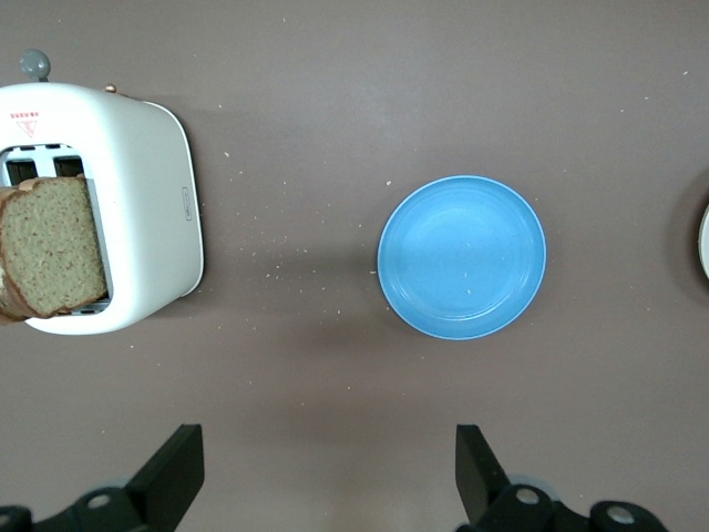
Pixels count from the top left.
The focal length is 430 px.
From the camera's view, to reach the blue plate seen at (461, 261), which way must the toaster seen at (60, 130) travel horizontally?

right

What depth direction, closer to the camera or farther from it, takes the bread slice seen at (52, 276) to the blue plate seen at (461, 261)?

farther

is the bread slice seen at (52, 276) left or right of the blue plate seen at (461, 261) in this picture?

left

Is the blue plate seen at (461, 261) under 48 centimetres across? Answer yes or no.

yes

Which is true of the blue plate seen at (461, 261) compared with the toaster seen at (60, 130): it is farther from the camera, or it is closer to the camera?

farther

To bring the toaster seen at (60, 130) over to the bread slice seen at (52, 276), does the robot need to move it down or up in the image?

down

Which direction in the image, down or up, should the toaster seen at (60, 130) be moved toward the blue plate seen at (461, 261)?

down

